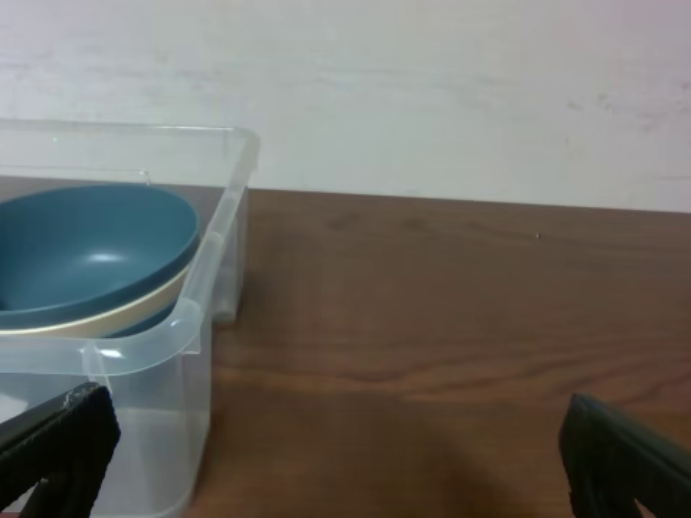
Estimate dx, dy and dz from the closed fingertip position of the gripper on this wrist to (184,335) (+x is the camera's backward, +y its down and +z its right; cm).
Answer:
(-6.6, -0.8, -5.3)

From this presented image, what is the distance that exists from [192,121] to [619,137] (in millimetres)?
515

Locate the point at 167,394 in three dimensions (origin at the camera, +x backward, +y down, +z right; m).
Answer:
(-0.192, 0.057, -0.074)

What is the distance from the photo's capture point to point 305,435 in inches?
11.49

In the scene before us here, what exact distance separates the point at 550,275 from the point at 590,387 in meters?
0.15

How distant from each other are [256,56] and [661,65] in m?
0.45

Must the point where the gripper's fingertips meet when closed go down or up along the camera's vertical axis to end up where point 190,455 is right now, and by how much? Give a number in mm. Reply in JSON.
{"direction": "down", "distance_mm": 65}

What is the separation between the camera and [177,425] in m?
0.21

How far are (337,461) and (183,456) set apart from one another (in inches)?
3.71

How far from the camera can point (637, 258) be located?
51.6 centimetres

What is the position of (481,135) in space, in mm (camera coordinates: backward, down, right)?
(-565, -148, 163)

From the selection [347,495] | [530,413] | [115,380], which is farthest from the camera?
[530,413]

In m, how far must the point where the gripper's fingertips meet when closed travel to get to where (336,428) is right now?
0.22

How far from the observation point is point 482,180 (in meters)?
0.60

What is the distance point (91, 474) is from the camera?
3.43 inches

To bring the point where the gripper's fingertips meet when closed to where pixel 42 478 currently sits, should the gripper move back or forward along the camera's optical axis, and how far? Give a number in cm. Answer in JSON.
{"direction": "back", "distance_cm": 2.1}

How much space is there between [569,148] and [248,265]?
0.41 m

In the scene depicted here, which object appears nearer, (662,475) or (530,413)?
(662,475)

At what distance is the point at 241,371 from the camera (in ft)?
1.10

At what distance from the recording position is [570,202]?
61.0cm

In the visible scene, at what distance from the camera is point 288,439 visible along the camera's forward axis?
288 millimetres

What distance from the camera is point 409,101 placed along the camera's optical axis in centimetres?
54.2

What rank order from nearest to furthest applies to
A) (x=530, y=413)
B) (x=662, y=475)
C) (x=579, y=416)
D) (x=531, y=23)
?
(x=662, y=475) < (x=579, y=416) < (x=530, y=413) < (x=531, y=23)

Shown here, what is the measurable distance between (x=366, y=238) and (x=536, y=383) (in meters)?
0.24

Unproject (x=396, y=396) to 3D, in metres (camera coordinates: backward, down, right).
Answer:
(-0.324, 0.095, 0.035)

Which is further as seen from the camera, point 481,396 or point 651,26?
point 651,26

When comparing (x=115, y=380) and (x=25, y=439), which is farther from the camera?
(x=115, y=380)
